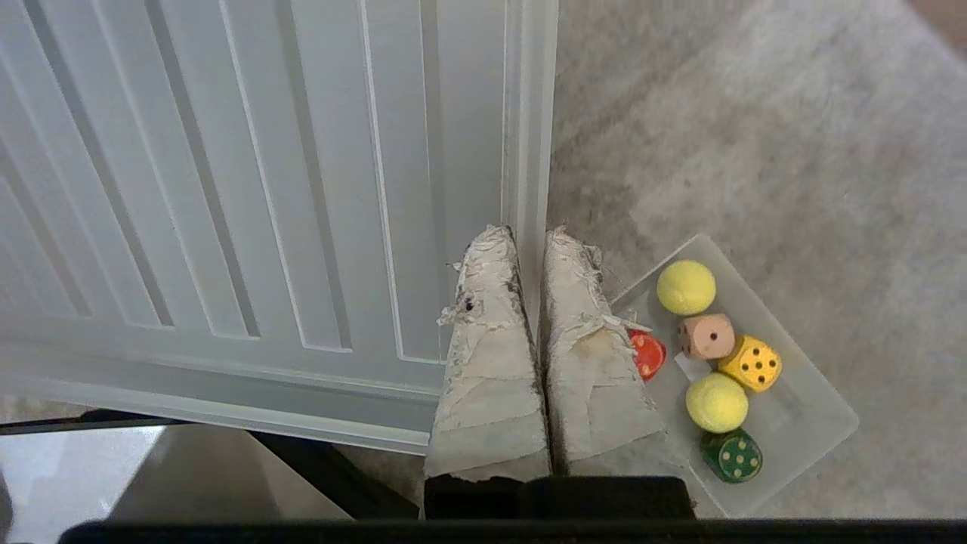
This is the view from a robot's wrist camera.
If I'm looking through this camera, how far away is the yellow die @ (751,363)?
It's 54.5 cm away.
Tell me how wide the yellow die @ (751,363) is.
That'd be about 5.3 cm.
